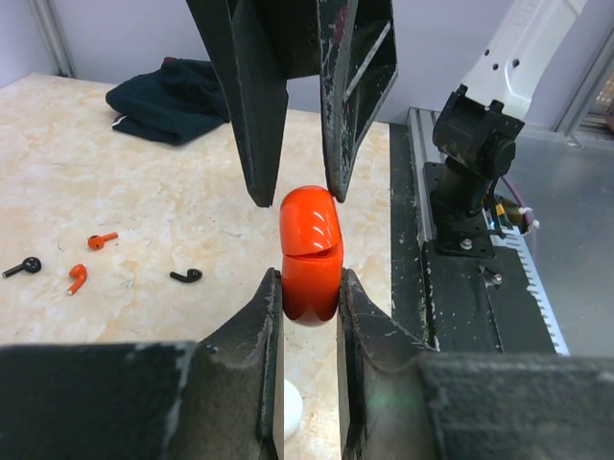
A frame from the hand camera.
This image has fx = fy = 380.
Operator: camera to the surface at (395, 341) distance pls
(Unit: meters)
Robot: 0.079 m
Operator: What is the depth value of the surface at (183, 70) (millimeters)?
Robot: 606 mm
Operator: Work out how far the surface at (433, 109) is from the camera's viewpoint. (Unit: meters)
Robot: 0.742 m
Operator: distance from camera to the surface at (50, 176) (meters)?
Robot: 0.491 m
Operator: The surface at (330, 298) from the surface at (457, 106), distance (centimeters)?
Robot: 37.4 cm
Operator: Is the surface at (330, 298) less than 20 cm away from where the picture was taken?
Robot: yes
